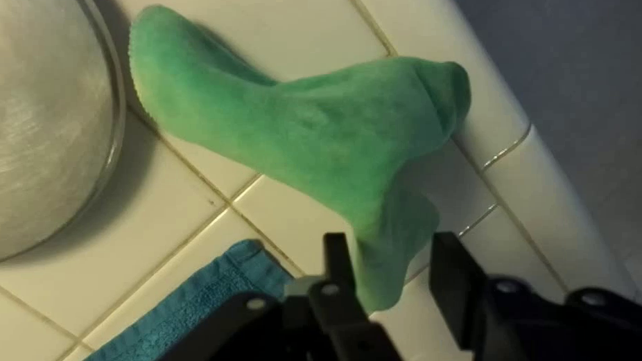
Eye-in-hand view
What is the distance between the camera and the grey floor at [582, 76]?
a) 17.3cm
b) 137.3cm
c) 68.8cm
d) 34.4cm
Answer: b
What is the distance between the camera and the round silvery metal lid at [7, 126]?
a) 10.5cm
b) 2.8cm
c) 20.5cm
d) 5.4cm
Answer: c
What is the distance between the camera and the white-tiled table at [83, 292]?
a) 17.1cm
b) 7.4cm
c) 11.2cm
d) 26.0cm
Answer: d
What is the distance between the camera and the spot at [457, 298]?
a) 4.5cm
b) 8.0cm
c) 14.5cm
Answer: c
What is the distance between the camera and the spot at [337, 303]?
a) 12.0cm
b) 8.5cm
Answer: a
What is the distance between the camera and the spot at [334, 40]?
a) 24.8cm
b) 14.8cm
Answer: a
